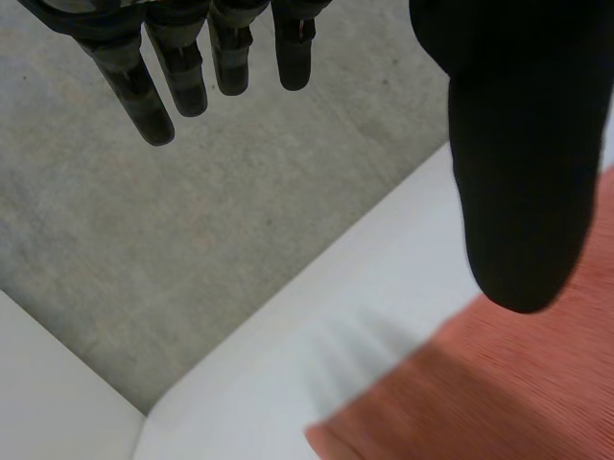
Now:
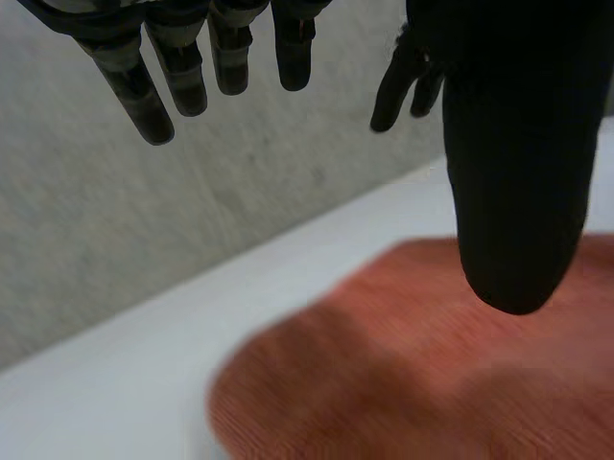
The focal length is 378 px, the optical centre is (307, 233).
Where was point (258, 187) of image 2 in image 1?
[399, 110]
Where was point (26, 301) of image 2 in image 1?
[231, 267]
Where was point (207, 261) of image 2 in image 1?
[369, 196]
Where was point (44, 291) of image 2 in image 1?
[242, 256]
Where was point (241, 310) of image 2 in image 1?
[449, 218]
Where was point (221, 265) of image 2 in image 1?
[383, 197]
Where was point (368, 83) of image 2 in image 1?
out of view
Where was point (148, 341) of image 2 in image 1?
[362, 270]
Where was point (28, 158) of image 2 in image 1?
[198, 141]
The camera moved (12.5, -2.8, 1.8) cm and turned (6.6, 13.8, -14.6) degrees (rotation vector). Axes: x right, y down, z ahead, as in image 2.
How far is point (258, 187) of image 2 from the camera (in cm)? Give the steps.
In image 1: (399, 110)
Lens distortion: small
Corrected for the turn = (399, 110) rotated by (-6.6, -13.8, 14.6) degrees = (327, 174)
Shift in x = 327 - 258 = 69 px
Pixels from centre = 327 - 307 = 20 px
Depth = (focal length × move right - pixels from centre × move ahead) / shift = (378 × 12.5 - 20 × 1.8) / 69 = (4725 - 36) / 69 = 4689 / 69 = 68.0 cm
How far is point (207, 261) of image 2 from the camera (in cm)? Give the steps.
In image 1: (369, 196)
Lens distortion: small
Corrected for the turn = (369, 196) rotated by (-6.6, -13.8, 14.6) degrees = (280, 245)
Shift in x = 280 - 207 = 73 px
Pixels from centre = 280 - 307 = -27 px
Depth = (focal length × move right - pixels from centre × move ahead) / shift = (378 × 12.5 - (-27) × 1.8) / 73 = (4725 - (-48.6)) / 73 = 4773.6 / 73 = 65.4 cm
